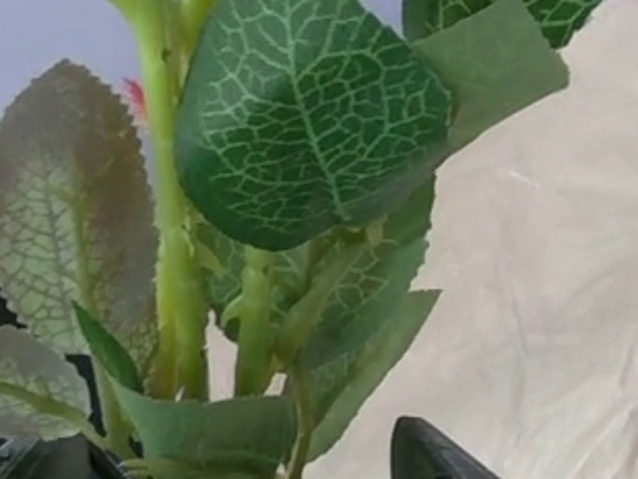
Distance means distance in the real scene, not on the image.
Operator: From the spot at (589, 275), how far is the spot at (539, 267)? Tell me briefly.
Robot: Just about 0.028 metres.
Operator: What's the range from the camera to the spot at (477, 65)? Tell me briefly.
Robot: The depth is 0.101 metres.
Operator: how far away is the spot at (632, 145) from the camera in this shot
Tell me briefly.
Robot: Maybe 0.483 metres.
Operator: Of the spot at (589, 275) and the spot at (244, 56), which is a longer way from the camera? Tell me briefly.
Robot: Probably the spot at (589, 275).
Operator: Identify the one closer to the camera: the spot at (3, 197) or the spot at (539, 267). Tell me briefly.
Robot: The spot at (3, 197).
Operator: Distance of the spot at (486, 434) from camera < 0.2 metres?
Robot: no
